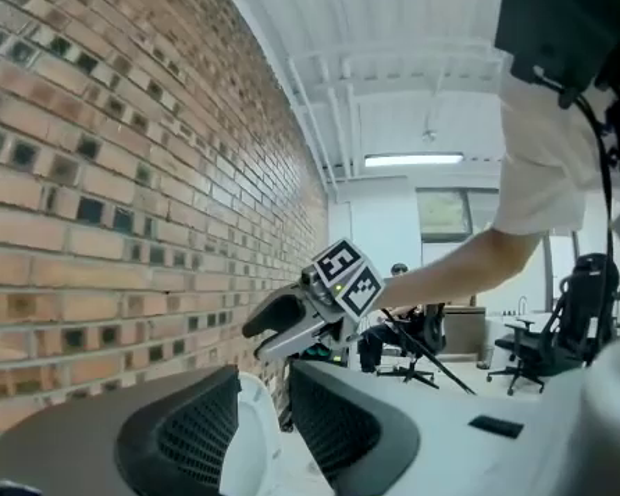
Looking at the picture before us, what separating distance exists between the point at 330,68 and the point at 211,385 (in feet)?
6.955

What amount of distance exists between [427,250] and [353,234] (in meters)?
1.244

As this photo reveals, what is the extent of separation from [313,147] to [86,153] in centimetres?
240.9

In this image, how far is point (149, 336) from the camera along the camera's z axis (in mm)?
371

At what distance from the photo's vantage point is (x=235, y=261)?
763mm

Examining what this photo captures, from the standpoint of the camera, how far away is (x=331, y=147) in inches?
115.01

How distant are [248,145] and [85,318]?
0.899 meters

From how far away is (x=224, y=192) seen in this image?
70.4 cm

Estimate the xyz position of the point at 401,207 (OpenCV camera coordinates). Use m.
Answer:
(1.444, -0.634, 3.291)

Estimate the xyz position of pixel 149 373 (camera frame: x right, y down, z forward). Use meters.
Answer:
(-0.369, 0.302, 0.354)

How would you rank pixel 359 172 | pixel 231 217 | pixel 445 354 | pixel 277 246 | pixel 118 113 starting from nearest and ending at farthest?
pixel 118 113, pixel 231 217, pixel 277 246, pixel 445 354, pixel 359 172

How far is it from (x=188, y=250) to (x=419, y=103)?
2.708 m

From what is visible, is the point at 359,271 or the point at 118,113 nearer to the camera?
the point at 359,271

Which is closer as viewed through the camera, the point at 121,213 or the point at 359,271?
the point at 359,271

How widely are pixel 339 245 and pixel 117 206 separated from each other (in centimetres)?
43.7

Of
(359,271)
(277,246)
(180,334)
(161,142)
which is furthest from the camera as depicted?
(277,246)

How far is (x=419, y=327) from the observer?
1899 millimetres

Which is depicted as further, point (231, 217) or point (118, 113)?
point (231, 217)

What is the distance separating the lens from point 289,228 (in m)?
1.452

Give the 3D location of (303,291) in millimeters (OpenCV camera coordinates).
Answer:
(-8, 64, 310)

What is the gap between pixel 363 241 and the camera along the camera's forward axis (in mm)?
3313

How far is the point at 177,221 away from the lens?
1.579ft

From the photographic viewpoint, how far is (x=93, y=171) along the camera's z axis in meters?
0.257
